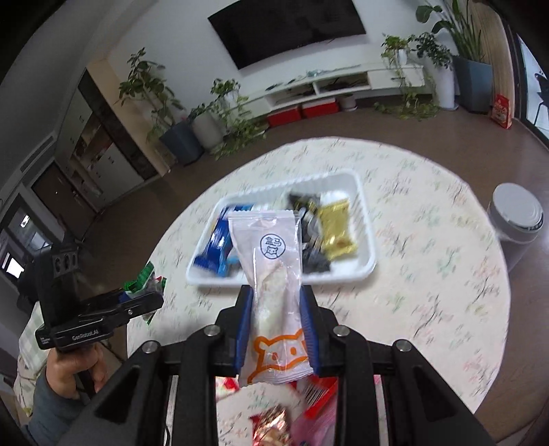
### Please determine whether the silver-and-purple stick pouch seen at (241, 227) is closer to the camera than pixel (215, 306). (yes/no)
This photo doesn't show any silver-and-purple stick pouch.

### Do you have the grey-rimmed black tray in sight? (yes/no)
no

